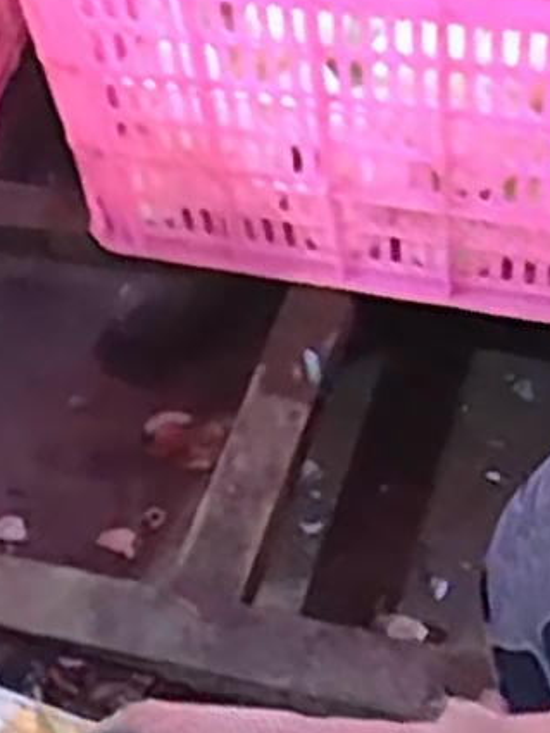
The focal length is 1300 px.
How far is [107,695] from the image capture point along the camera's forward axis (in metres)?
0.91

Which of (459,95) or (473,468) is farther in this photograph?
(473,468)

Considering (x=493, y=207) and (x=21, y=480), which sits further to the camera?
(x=21, y=480)

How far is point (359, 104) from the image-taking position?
0.84m

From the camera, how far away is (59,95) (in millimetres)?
905

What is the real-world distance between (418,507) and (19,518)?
31.1 centimetres

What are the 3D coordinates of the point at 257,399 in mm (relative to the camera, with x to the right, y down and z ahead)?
(-12, 23, 917)

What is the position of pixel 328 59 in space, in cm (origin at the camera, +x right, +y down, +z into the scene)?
(3.4, -19.1, 81.2)

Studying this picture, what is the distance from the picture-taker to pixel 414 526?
101.5 centimetres

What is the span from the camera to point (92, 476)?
104.8 centimetres

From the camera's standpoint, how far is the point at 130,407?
3.555 feet

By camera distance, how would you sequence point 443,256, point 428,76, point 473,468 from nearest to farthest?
point 428,76 → point 443,256 → point 473,468

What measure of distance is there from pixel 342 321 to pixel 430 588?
208 mm

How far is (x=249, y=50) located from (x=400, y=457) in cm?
36.0

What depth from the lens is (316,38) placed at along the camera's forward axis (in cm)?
80.2

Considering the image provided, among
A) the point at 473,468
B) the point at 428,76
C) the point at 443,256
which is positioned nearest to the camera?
the point at 428,76

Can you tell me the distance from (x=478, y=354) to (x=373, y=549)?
0.20 metres

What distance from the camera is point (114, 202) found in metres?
0.98

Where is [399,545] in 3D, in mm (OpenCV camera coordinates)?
(97, 140, 1008)

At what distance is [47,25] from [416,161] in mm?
256

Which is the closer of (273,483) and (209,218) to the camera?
(273,483)

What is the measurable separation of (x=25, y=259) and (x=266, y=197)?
1.013 ft

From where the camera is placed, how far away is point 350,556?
3.252ft
